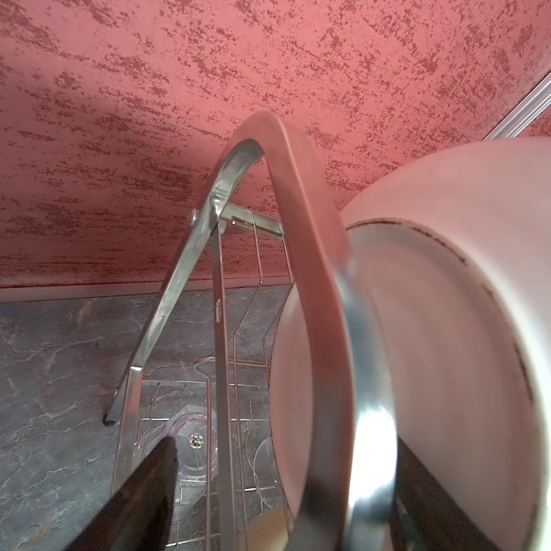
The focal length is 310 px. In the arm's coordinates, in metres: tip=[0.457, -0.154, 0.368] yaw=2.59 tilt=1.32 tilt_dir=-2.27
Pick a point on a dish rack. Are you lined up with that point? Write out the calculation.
Dish rack: pixel (342, 515)
Going straight down, the gripper lands at: (275, 453)
Gap right in the image ~ -0.007 m (measured parallel to the ground, though from here the point appears right of the landing spot)
Gap up in the image ~ -0.021 m
Image right, in the arm's axes = (cos(yaw), sin(yaw)) = (cos(2.59), sin(2.59)) = (-0.852, 0.524)
Image up, in the arm's axes = (-sin(yaw), cos(yaw)) = (-0.524, -0.852)
Move = gap right * image right + gap up * image up = -0.007 * (-0.852, 0.524) + (-0.021) * (-0.524, -0.852) = (0.017, 0.014) m
New position = tip + move = (0.457, -0.154) + (0.017, 0.014) = (0.474, -0.140) m
Distance to move = sqrt(0.017**2 + 0.014**2) = 0.022 m
Lined up (within 0.02 m)? 0.022 >= 0.02, so no
